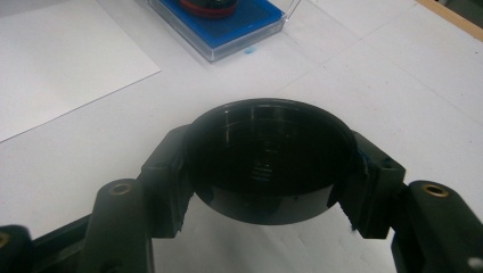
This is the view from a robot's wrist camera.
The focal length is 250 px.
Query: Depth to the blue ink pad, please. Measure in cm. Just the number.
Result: 21.3
